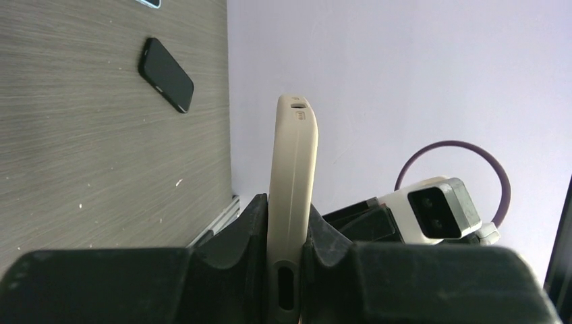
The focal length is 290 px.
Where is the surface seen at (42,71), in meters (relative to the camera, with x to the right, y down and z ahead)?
(-0.276, -0.103, 0.325)

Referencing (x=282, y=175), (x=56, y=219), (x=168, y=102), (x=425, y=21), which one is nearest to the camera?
(x=282, y=175)

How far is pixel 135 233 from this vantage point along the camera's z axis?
492 mm

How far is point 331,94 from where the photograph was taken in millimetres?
826

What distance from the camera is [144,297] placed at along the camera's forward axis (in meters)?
0.031

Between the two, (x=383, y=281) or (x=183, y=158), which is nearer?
(x=383, y=281)

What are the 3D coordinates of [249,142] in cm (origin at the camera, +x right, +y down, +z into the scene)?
(-11.4, -6.2, 90.6)

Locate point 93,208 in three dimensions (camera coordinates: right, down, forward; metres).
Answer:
(-0.271, 0.064, 0.406)

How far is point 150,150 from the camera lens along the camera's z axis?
1.708 ft

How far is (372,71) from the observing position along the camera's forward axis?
78.9cm

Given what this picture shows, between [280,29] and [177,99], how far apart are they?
39.4 centimetres

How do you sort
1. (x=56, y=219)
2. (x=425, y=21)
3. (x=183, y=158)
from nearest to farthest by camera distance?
(x=56, y=219) → (x=183, y=158) → (x=425, y=21)

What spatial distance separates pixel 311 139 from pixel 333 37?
0.782 metres

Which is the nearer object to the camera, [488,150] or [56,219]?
[56,219]

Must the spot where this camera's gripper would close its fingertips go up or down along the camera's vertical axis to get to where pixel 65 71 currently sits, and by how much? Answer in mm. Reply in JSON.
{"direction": "up", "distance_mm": 130}

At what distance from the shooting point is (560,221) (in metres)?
0.797

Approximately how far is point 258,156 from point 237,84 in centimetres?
22.4

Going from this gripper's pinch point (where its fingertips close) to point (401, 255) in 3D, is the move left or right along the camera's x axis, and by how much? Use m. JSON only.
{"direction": "right", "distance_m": 0.017}

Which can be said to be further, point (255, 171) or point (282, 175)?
point (255, 171)

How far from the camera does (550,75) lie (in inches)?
28.22

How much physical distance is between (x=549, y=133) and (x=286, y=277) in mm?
956

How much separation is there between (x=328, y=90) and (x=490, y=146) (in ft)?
1.522

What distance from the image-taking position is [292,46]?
0.812m

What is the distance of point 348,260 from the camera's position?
0.036m

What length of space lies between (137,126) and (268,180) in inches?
19.70

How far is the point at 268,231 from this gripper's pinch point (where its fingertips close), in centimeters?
5.9

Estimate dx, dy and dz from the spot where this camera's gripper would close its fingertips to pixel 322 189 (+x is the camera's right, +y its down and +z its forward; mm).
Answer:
(114, 63, 752)
